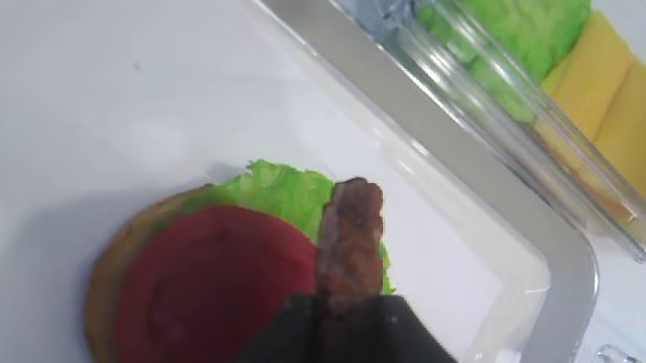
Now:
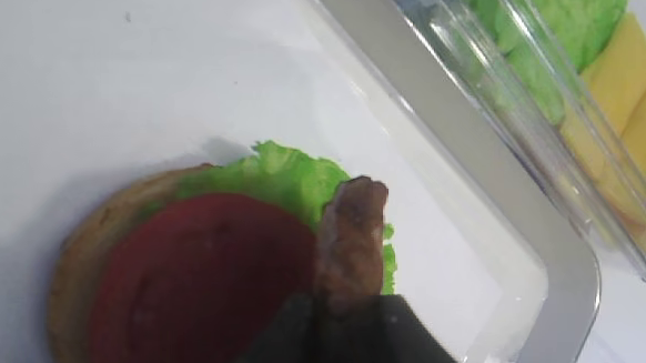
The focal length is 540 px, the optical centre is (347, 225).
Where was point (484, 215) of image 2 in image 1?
[477, 213]
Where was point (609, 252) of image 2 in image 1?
[600, 238]
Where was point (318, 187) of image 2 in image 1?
[307, 196]
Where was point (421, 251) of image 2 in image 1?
[417, 250]
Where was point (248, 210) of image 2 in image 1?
[244, 220]
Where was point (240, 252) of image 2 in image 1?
[240, 256]
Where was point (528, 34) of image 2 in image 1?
[480, 48]
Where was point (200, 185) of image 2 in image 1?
[203, 202]
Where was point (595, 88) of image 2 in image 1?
[568, 86]
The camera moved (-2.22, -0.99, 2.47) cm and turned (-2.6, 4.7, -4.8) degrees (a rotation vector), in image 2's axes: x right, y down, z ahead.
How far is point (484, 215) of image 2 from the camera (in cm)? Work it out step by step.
In image 1: (477, 213)
Lens distortion: small
With the camera's turn undone = (477, 213) rotated by (2.6, -4.7, 4.8) degrees = (433, 198)
Parallax in x = 433 - 484 = -51 px
Pixels from centre = 433 - 347 = 86 px
Depth = (focal length * move right - pixels from centre * move ahead) / parallax = (540 * (-2.22) - 86 * 2.47) / (-51) = (-1198.8 - 212.42) / (-51) = -1411.22 / (-51) = 27.7 cm
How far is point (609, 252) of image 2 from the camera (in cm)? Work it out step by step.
In image 1: (600, 238)
Lens distortion: small
With the camera's turn undone = (600, 238) rotated by (2.6, -4.7, 4.8) degrees = (547, 232)
Parallax in x = 547 - 609 = -62 px
Pixels from centre = 547 - 347 = 200 px
Depth = (focal length * move right - pixels from centre * move ahead) / parallax = (540 * (-2.22) - 200 * 2.47) / (-62) = (-1198.8 - 494) / (-62) = -1692.8 / (-62) = 27.3 cm
